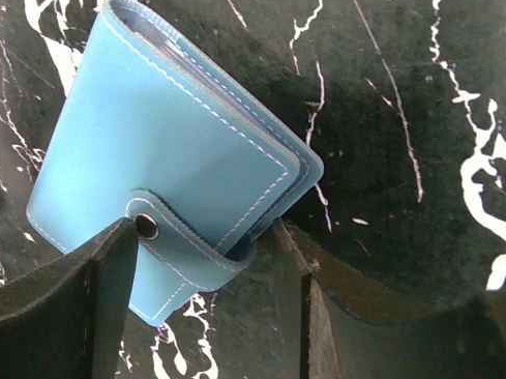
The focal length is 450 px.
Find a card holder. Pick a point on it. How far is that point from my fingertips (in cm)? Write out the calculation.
Where the fingertips would meet: at (201, 228), depth ≈ 14.9 cm
Card holder: at (174, 155), depth ≈ 13.2 cm
Forward = object depth - fingertip depth = 13.2 - 14.9 = -1.7 cm
Right of the fingertips ≈ -0.7 cm
Down from the fingertips ≈ -2.3 cm
Total distance = √(forward² + right² + down²) = √((-1.7)² + (-0.7)² + (-2.3)²) = 2.9 cm
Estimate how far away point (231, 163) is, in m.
0.126
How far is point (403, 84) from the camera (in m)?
0.112
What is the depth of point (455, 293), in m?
0.134
